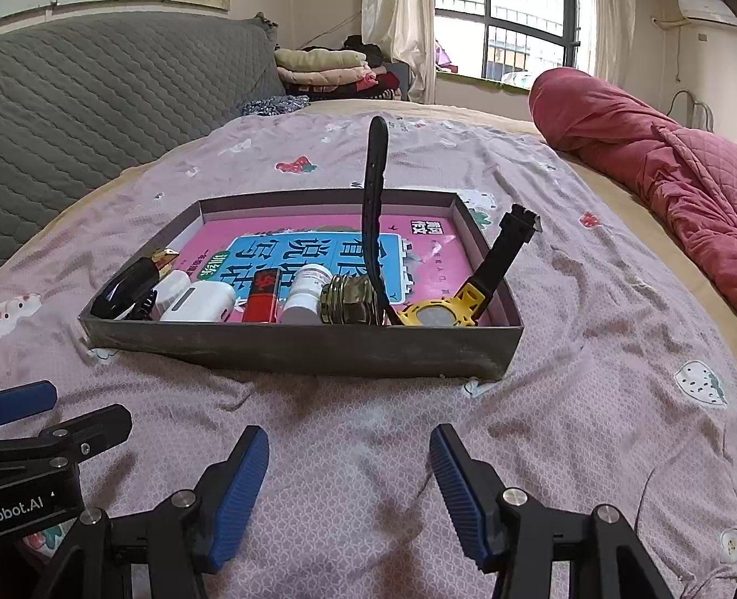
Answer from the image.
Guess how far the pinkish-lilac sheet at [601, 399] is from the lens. 16.8 cm
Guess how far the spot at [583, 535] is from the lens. 5.6 cm
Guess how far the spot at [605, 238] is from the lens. 35.6 cm
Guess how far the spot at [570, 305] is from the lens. 25.2 cm
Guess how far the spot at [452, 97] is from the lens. 240.6 cm
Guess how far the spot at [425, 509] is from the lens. 12.9 cm
